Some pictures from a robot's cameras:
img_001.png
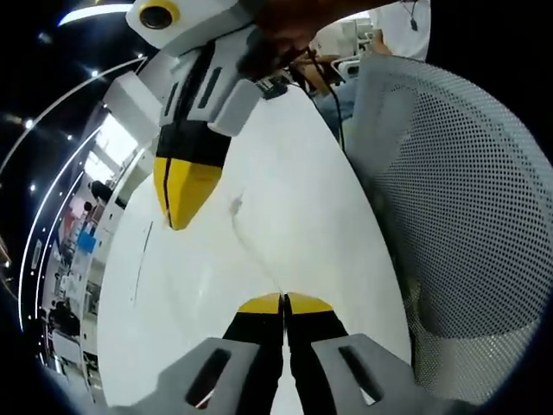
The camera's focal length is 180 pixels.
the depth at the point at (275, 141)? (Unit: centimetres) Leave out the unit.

39.8

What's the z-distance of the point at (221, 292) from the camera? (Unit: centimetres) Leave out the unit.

24.4

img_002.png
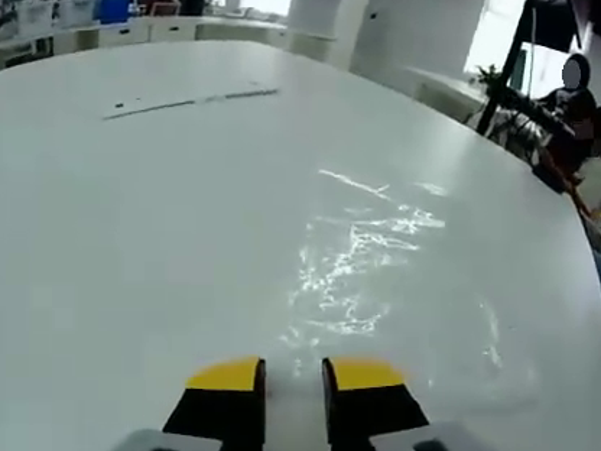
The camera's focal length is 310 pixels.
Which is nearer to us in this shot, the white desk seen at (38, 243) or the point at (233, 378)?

point at (233, 378)

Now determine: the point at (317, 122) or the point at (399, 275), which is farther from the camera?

point at (317, 122)

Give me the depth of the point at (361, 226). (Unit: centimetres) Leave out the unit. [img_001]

20.8

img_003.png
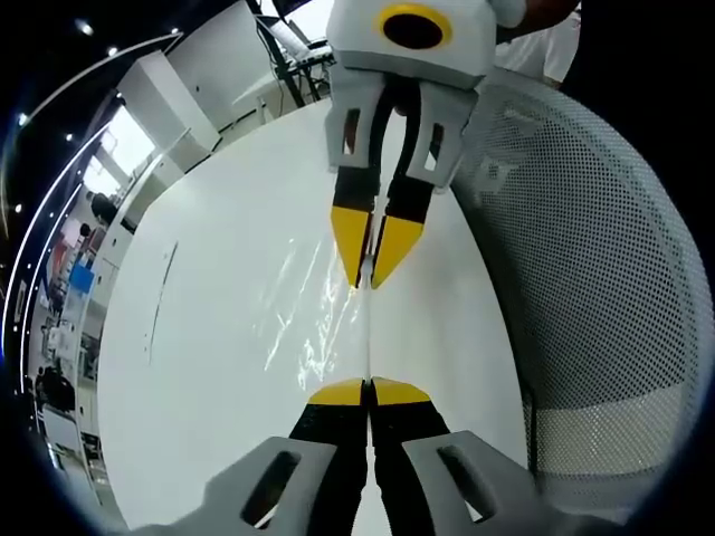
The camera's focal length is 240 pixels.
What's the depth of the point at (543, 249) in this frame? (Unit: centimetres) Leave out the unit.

17.0

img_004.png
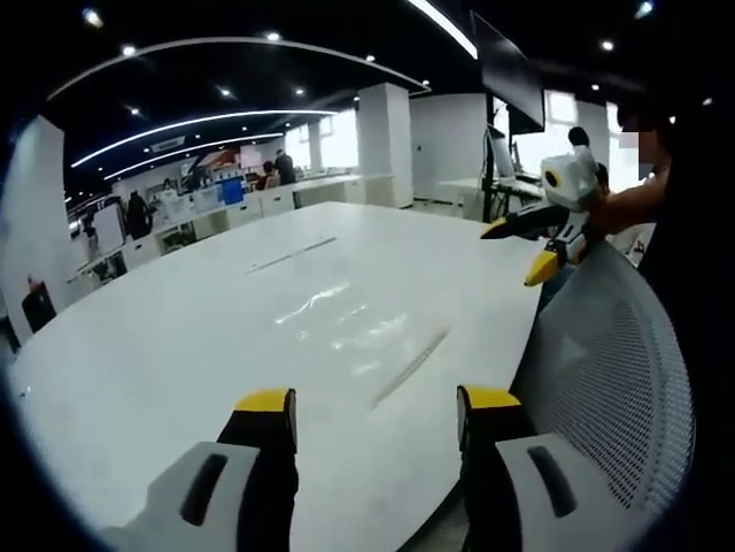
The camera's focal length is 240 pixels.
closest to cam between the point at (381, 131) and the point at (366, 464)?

point at (366, 464)

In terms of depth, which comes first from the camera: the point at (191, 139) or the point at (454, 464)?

point at (454, 464)

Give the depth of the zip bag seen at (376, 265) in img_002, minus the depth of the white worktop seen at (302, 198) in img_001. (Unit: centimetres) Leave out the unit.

-6.7

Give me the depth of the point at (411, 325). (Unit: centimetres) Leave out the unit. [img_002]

16.9

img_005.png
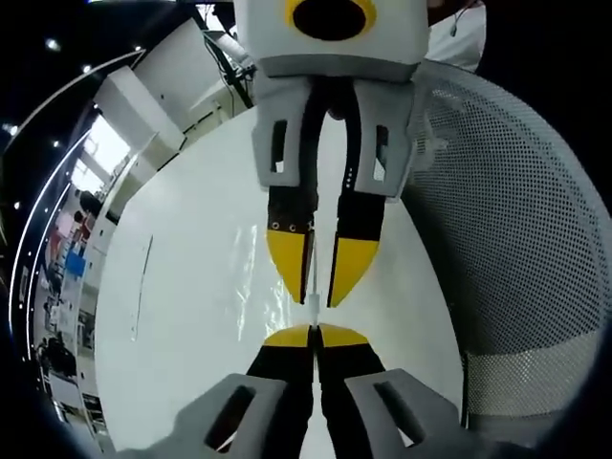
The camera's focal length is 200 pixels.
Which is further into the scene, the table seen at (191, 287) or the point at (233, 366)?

table seen at (191, 287)

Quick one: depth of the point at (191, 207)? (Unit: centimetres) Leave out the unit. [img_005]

42.1

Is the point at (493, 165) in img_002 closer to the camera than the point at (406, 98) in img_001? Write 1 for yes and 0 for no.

0

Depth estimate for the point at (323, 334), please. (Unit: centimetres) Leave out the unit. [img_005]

9.5

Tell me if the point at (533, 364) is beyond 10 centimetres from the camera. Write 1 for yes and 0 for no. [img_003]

1

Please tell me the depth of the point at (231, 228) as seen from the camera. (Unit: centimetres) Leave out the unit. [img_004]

207.3

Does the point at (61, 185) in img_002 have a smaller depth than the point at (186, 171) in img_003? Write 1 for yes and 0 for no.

1

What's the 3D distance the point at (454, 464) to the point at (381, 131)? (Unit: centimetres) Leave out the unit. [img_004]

478.4

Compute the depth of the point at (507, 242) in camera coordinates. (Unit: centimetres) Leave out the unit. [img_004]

65.5

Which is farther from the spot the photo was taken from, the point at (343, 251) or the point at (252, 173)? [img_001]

point at (252, 173)

